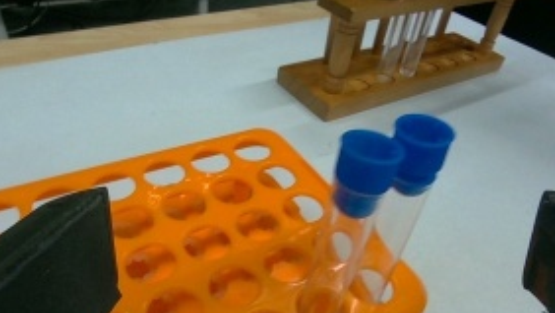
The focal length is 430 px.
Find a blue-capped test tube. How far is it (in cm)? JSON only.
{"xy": [370, 156], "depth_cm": 10.6}
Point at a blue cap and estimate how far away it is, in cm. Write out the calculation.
Location: (426, 134)
Edge pixels: (424, 115), (424, 189)
Apparent size = 189 - 115 = 74 px
Actual size ~ 2.1 cm
Distance from the camera = focal length * actual size / apparent size = 430 * 2.1 / 74 = 12.2 cm
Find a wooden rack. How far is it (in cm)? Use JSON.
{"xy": [335, 83], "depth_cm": 32.7}
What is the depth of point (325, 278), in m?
0.137
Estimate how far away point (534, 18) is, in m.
0.868
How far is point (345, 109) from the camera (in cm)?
33.4
